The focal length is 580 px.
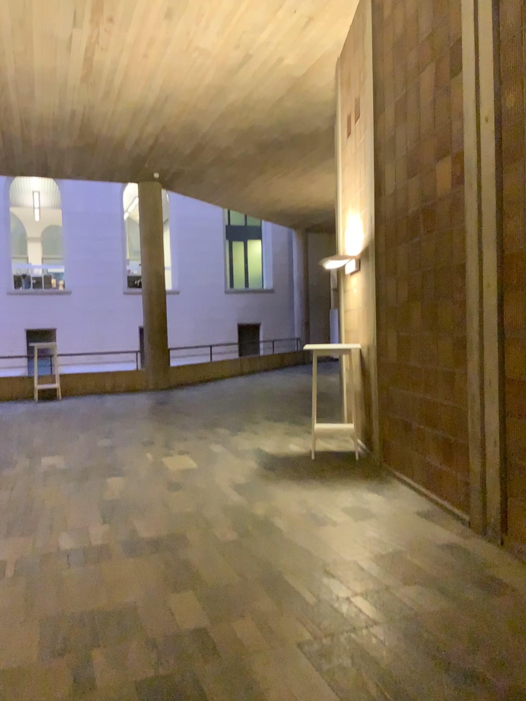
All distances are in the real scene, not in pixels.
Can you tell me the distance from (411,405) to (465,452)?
1.00m

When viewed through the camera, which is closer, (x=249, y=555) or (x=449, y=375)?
(x=249, y=555)

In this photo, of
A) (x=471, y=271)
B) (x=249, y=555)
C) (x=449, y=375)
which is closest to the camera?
(x=249, y=555)

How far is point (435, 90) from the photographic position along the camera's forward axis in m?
4.21

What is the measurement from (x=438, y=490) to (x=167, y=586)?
89.8 inches

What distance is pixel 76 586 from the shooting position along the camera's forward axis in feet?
10.4

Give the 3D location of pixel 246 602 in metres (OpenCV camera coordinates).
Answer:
(-0.08, 1.30, 2.94)

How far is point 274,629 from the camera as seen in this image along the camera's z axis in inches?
105

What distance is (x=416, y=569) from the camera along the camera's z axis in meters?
3.29

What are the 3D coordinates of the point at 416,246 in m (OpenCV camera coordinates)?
(1.25, -0.78, 4.73)

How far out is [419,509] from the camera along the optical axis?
4309mm

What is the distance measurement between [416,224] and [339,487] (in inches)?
88.4

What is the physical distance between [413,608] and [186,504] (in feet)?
7.01

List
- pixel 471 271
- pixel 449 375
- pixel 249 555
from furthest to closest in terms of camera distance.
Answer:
pixel 449 375, pixel 471 271, pixel 249 555

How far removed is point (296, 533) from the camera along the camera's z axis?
3867 millimetres

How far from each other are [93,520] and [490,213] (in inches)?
133

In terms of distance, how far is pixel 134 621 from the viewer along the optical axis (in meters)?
2.77

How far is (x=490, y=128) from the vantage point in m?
3.54

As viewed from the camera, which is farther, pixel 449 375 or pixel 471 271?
pixel 449 375

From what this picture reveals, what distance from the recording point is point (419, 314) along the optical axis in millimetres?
4746

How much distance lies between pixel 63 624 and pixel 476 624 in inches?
75.9

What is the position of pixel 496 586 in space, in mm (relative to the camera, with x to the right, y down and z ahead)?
(1224, 1272, 3059)
